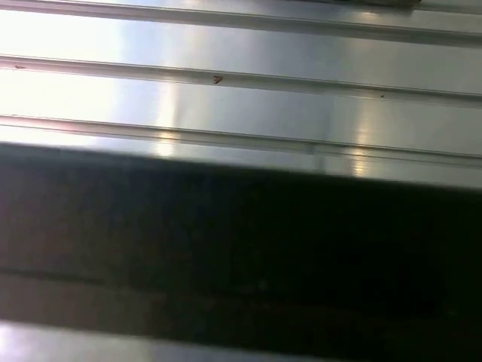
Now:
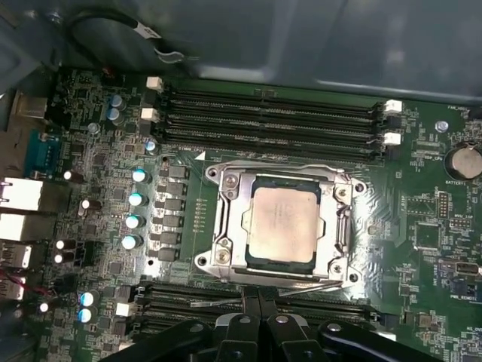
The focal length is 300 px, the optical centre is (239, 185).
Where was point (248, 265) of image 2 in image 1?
out of view
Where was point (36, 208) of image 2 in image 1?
out of view
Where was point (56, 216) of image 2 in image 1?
out of view
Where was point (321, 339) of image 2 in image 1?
on the gripper
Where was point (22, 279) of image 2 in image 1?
out of view
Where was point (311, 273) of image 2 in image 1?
out of view
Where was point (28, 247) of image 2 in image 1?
out of view
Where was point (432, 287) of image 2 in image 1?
out of view
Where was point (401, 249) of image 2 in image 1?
out of view
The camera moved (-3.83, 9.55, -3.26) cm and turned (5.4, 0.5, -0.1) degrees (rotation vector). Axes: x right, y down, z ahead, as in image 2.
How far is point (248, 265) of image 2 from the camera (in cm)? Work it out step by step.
Same point in image 1: out of view, so can't triangulate
Depth ≈ 18.6 cm
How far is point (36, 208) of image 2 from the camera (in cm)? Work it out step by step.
Same point in image 1: out of view, so can't triangulate
Depth ≈ 16.5 cm
